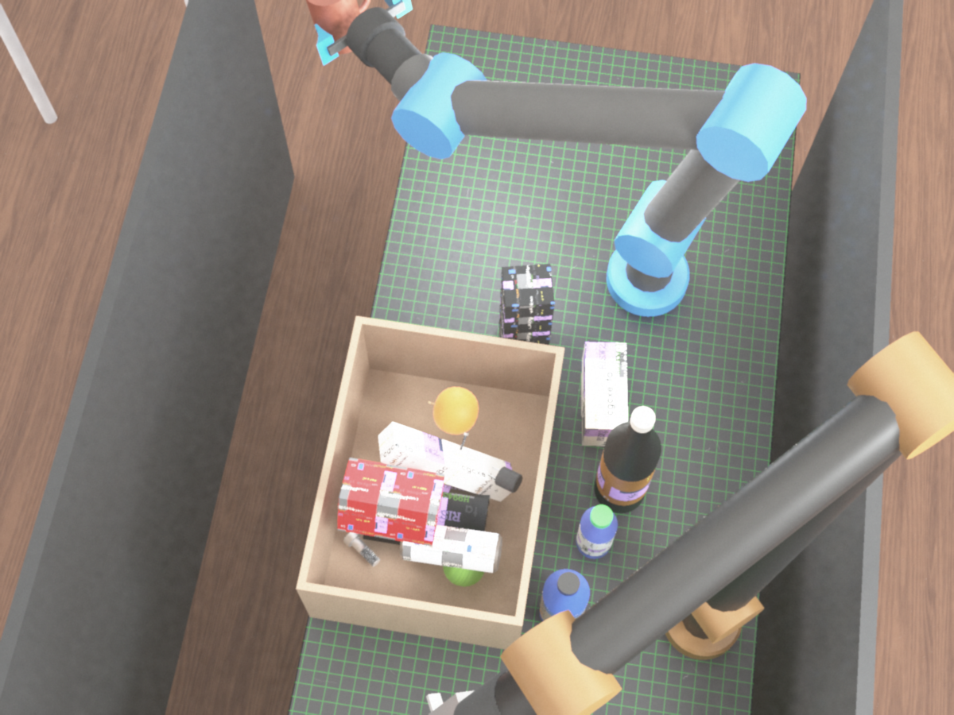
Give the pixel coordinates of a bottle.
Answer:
(596,531)

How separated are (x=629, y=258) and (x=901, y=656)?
3.434 ft

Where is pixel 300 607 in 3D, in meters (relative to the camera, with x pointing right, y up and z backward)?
(-0.333, -0.471, -2.581)

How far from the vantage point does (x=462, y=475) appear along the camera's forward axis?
1.914 m

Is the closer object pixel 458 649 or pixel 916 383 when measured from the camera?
pixel 916 383

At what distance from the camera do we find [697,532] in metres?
1.307

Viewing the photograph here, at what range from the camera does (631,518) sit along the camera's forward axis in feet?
6.608

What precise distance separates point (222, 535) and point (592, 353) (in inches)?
37.73

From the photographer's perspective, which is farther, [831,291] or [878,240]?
[831,291]

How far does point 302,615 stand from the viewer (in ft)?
8.447

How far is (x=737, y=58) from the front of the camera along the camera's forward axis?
3.072 meters

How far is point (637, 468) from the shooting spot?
183.8 cm

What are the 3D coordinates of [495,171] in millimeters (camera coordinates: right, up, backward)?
(31, 305, -2244)

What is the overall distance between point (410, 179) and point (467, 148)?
108mm

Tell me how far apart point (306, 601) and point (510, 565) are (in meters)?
0.307

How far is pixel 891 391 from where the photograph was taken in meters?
1.272

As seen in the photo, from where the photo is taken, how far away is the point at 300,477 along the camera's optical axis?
2.681 meters

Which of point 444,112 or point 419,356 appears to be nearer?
point 444,112
